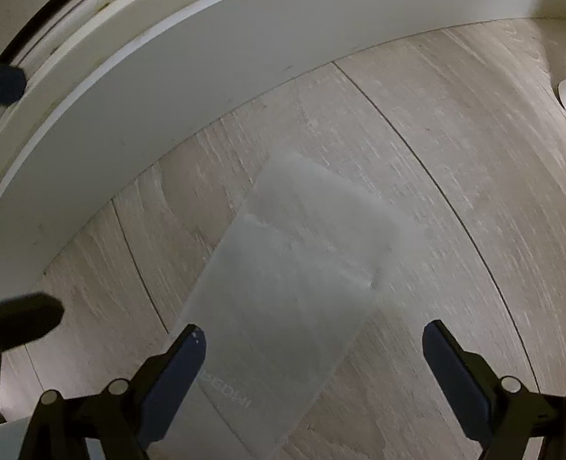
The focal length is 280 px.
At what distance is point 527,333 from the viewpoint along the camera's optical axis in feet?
0.493

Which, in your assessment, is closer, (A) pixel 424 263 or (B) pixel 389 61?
(A) pixel 424 263

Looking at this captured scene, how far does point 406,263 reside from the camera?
0.582 ft

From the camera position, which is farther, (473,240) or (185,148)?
(185,148)

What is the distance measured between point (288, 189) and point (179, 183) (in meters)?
0.089

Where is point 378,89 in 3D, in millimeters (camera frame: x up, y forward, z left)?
(120, 208, -76)

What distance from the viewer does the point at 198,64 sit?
0.498 feet

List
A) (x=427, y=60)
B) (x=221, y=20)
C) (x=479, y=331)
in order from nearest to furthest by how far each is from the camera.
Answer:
(x=221, y=20) → (x=479, y=331) → (x=427, y=60)

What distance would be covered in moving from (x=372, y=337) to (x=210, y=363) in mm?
115

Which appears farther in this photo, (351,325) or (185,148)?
(185,148)

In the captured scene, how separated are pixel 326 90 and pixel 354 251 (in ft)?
0.439

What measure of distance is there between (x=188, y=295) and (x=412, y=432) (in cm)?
19.3

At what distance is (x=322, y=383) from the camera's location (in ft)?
0.555

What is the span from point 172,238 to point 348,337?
146mm

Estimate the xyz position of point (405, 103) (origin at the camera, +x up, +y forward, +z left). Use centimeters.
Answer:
(10.6, 20.2, -9.7)

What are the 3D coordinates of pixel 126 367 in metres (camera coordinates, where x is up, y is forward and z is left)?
(-0.110, 0.191, 0.135)

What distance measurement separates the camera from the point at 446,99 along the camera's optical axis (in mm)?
197

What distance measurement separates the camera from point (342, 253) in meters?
0.185

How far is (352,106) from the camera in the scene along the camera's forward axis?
207 millimetres

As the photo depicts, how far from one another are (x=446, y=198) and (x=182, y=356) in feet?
0.637

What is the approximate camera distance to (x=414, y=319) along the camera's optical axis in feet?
0.553

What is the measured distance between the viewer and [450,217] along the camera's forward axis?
17.9cm

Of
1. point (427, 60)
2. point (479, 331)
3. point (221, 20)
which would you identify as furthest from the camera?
point (427, 60)
